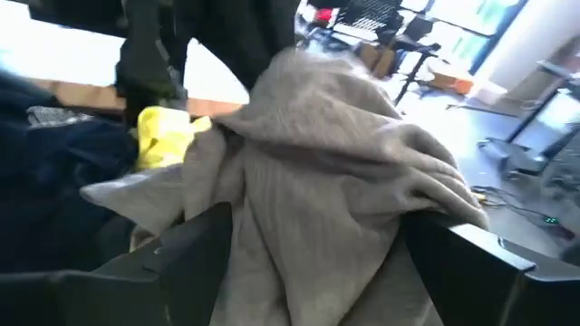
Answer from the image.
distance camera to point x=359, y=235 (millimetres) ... 100
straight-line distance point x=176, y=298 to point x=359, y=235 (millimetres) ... 60
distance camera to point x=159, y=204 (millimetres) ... 116
